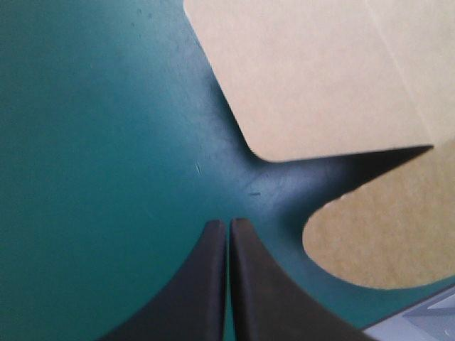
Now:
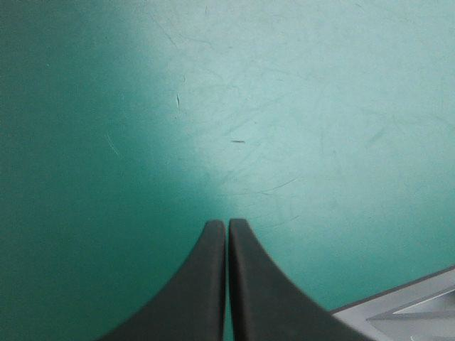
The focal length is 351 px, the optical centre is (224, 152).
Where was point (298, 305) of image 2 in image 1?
on the gripper
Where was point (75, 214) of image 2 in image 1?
[129, 273]
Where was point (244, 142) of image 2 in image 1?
[259, 194]
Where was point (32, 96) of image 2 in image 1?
[81, 181]
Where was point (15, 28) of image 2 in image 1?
[60, 127]
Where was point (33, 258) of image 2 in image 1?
[101, 314]
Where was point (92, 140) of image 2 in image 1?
[134, 210]
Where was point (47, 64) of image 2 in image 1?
[90, 153]
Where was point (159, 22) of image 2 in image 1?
[174, 103]
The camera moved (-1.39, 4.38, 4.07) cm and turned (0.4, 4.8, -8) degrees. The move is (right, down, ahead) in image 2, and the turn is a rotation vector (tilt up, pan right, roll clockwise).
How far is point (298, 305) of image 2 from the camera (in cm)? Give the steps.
In image 1: it moves with the camera, so can't triangulate
Depth ≈ 6.9 cm
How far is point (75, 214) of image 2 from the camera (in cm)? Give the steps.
In image 1: (129, 273)
Lens distortion: small
With the camera's turn undone = (129, 273) rotated by (-0.4, -4.8, 8) degrees = (80, 262)
Parallax in y = 262 − 214 = 48 px
Pixels from centre = 262 − 152 = 110 px
Depth = (focal length × move down − pixels from centre × move ahead) / parallax = (351 × 4.38 − 110 × 4.07) / 48 = (1537.38 − 447.7) / 48 = 1089.68 / 48 = 22.7 cm
